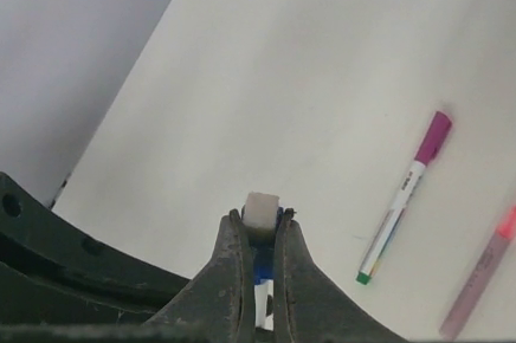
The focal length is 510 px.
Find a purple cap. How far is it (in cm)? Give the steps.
Location: (439, 127)
Edges: (422, 162), (445, 115)
Size in pixels = √((445 - 422)² + (162 - 115)²) = 52 px
Real size ≈ 3.9 cm
Distance from the camera = focal length × real size / size in pixels = 510 × 3.9 / 52 = 38.2 cm
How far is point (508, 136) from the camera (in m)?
0.35
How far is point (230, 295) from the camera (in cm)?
8.9
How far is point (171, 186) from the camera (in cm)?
51.3
